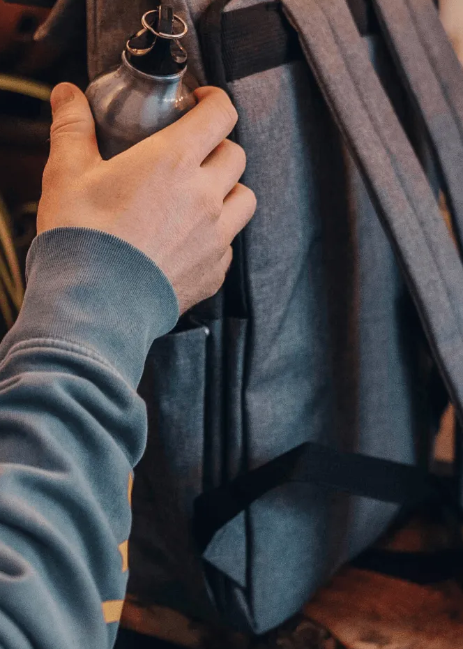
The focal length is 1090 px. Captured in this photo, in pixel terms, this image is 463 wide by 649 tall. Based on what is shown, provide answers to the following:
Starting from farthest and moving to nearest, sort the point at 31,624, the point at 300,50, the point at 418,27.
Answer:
the point at 418,27 → the point at 300,50 → the point at 31,624

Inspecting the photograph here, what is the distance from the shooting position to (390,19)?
2.84 feet

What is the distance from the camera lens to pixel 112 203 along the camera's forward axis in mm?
617

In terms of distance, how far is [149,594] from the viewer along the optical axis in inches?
34.3

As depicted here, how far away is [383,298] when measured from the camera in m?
0.86

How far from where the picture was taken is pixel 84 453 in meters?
0.56

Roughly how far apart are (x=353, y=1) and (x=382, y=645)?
49cm

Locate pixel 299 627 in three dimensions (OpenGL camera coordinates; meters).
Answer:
(0.05, -0.23, -0.85)

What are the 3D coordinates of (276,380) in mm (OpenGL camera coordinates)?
(32, -40, -788)

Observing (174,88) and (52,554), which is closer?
(52,554)

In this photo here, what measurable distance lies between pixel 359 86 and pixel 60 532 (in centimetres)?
41

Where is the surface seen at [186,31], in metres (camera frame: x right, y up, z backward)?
(-0.03, 0.19, -0.69)

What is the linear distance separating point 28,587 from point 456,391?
389 mm

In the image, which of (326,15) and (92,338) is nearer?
(92,338)

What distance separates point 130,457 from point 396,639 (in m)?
0.33

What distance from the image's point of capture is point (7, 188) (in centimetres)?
103

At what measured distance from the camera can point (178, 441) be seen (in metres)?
0.77

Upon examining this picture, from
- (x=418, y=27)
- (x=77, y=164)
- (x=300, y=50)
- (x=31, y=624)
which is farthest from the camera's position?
(x=418, y=27)

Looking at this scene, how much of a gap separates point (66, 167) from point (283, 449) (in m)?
0.27

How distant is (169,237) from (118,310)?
0.06m

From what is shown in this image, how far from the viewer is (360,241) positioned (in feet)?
2.74

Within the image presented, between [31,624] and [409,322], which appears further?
[409,322]

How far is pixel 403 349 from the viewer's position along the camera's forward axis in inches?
35.0
